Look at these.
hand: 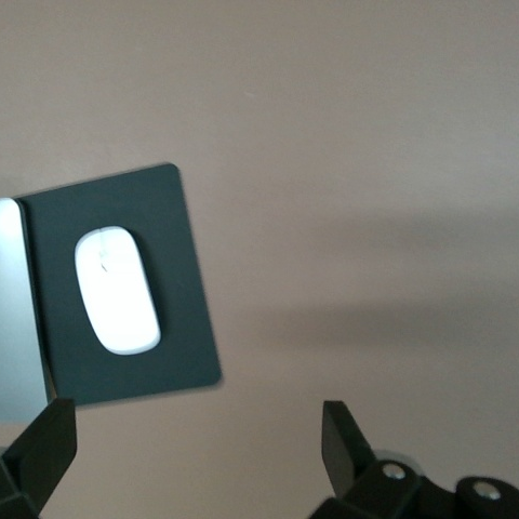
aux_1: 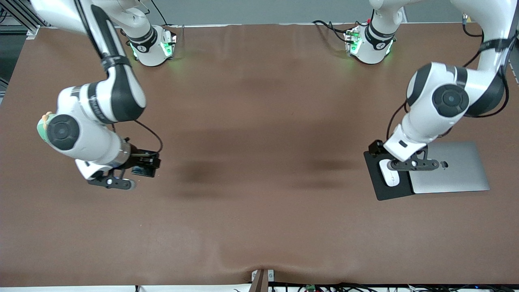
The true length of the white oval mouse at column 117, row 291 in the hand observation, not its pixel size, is 116 millimetres.
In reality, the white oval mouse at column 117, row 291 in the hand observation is 59 millimetres wide.
